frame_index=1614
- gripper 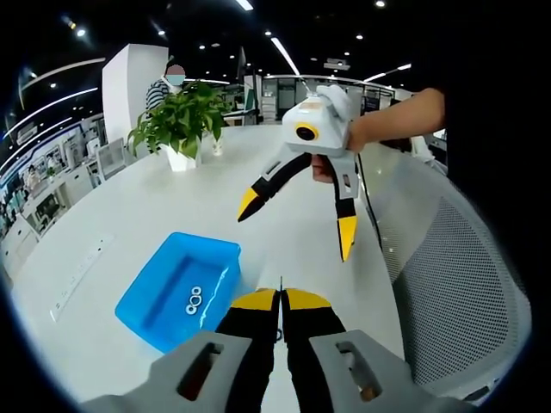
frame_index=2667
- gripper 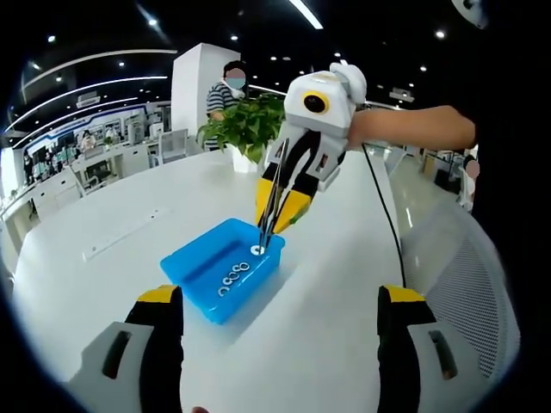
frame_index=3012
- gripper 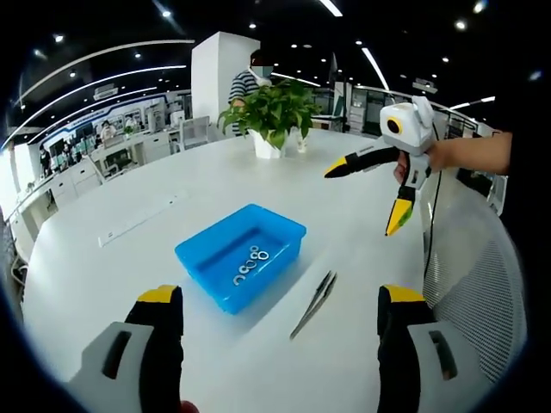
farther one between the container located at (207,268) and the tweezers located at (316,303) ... container
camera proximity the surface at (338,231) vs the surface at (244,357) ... surface at (244,357)
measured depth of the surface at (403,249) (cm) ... 29
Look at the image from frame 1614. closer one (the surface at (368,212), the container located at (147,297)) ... container located at (147,297)
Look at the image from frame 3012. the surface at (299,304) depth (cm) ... 22
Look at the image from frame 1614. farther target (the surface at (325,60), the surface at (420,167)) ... surface at (325,60)
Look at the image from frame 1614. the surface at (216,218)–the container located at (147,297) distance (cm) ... 22
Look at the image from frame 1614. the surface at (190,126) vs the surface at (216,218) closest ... surface at (216,218)
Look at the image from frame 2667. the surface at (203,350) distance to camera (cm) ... 16
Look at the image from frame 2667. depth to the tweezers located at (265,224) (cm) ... 18
